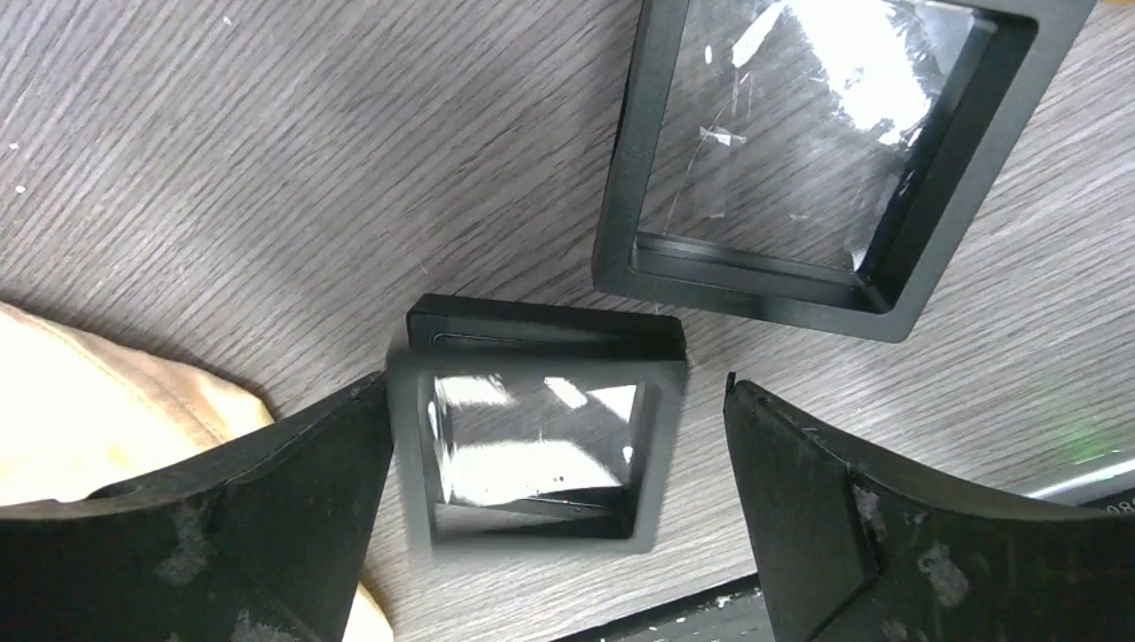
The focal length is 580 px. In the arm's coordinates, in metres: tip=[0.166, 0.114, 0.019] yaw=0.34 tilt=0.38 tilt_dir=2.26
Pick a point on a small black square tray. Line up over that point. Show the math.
Small black square tray: pixel (542, 443)
Where the gripper would land: (558, 388)
Gap right in the image ≈ -0.003 m
Gap up in the image ≈ -0.013 m
Image right, in the arm's axes = (cos(yaw), sin(yaw)) = (cos(0.34), sin(0.34)) = (0.943, 0.333)
Image up, in the arm's axes = (-sin(yaw), cos(yaw)) = (-0.333, 0.943)
Move = gap right × image right + gap up × image up = -0.003 × (0.943, 0.333) + (-0.013) × (-0.333, 0.943) = (0.002, -0.013) m
Goal = tip + move = (0.166, 0.114) + (0.002, -0.013) = (0.168, 0.101) m
Length of the move = √(0.002² + (-0.013)²) = 0.013 m
Lined up already (within 0.02 m)? 0.013 < 0.02, so yes
